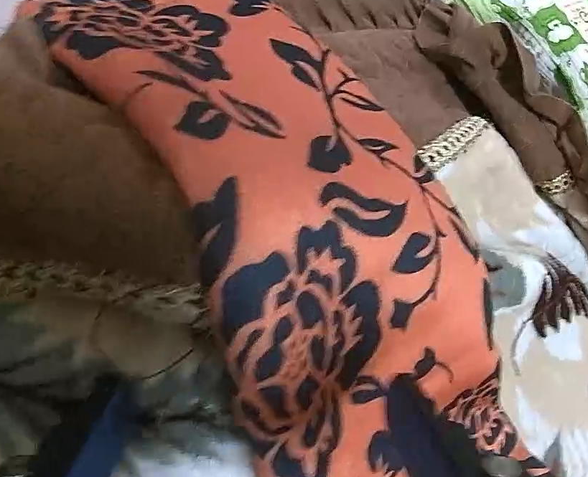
Question: Ranking the spot at (3,14) and the spot at (110,393) by distance from the camera, which comes out farther?
Answer: the spot at (3,14)

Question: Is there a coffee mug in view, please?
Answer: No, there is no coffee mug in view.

Question: please estimate depth for the spot at (334,201)
Answer: about 122 mm

Question: Say which is more distant from the camera: the orange floral garment seen at (329,275) or the spot at (544,283).
Answer: the spot at (544,283)

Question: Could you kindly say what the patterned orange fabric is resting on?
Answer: On brown and beige fabric

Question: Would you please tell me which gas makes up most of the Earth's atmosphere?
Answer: Nitrogen makes up most of the Earth's atmosphere.

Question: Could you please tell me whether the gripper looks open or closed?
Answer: The gripper looks open, with its two jaws apart.

